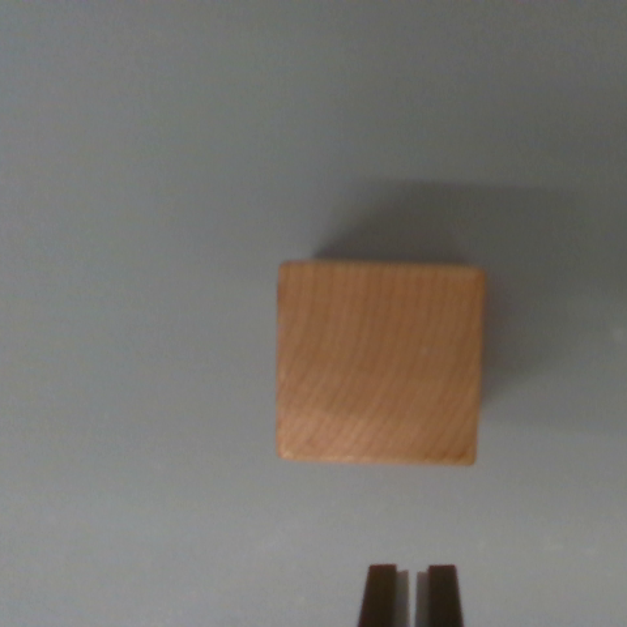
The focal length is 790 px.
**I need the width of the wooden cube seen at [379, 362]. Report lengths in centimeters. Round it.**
Roughly 4 centimeters

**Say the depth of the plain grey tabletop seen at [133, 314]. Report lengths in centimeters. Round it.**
Roughly 21 centimeters

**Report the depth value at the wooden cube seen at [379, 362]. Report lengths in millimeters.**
Roughly 170 millimeters

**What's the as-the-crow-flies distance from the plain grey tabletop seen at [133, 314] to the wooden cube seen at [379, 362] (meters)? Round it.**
Roughly 0.08 meters

